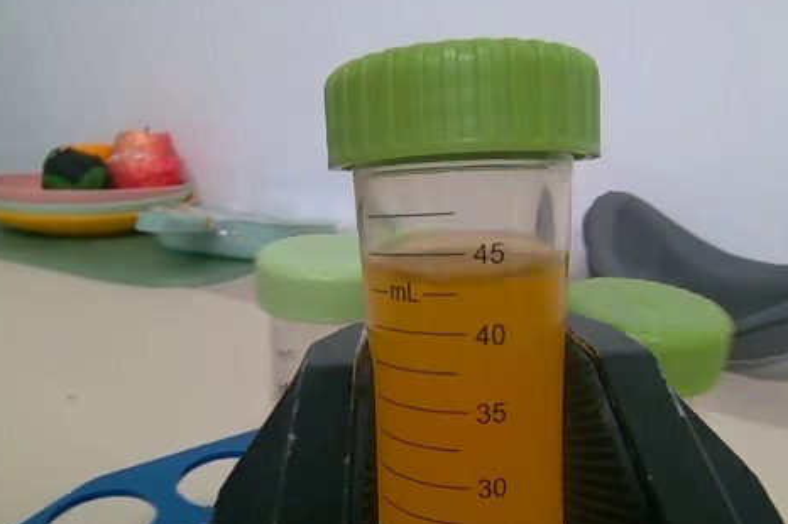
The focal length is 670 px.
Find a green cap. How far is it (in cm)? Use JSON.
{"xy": [454, 97], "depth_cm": 6.8}
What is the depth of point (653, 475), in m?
0.061
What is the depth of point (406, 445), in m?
0.081
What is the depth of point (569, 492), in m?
0.083
